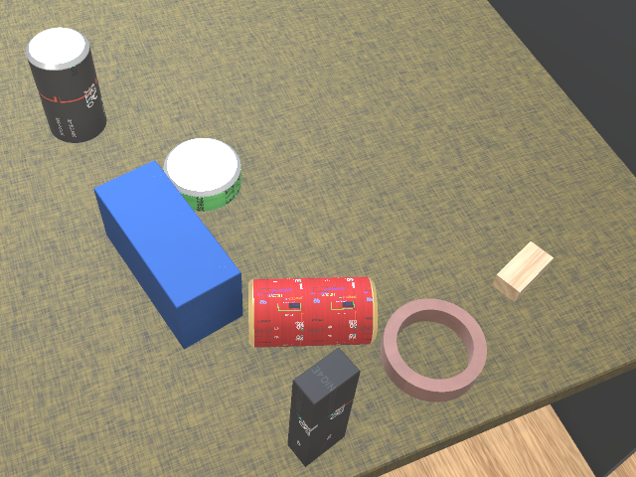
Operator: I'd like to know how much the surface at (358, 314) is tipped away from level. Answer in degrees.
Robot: 36
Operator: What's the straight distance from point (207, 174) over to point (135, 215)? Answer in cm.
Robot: 12.0
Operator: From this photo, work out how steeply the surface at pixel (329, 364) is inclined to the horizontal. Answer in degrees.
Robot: 0
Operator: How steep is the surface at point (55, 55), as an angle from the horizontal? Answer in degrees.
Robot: 0
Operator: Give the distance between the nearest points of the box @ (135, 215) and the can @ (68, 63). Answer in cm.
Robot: 13.0
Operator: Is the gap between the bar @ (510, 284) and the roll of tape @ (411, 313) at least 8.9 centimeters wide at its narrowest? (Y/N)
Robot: N
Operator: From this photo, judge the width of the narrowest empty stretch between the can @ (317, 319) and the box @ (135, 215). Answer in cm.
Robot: 0.6
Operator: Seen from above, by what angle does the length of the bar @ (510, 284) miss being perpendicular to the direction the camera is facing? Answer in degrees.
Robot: 46
